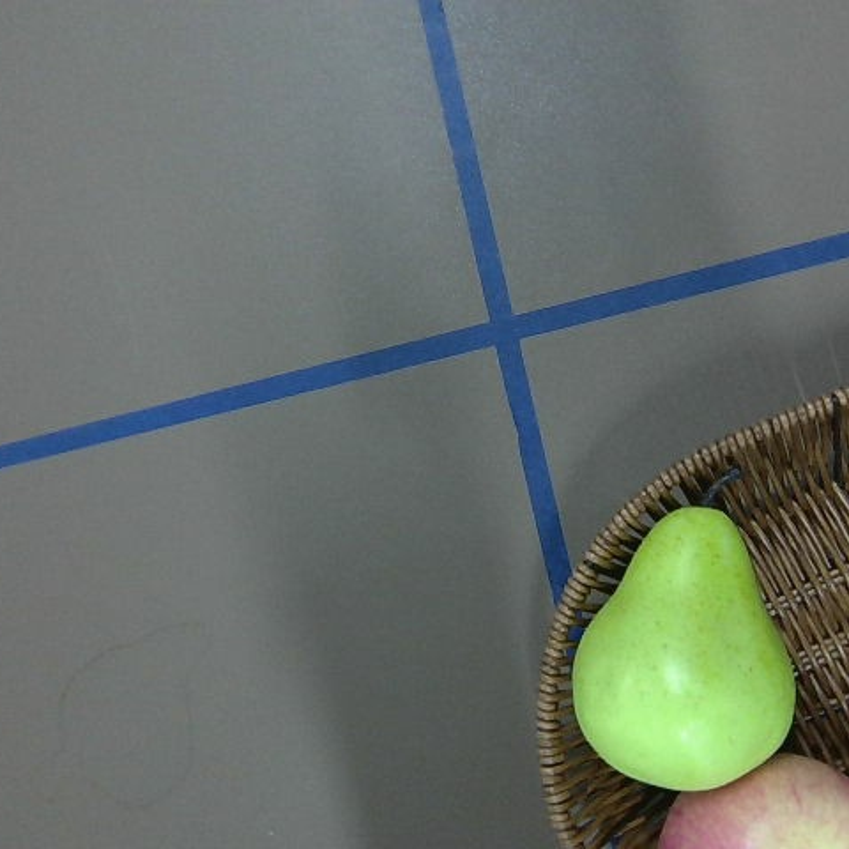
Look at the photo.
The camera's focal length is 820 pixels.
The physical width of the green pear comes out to 3 inches.
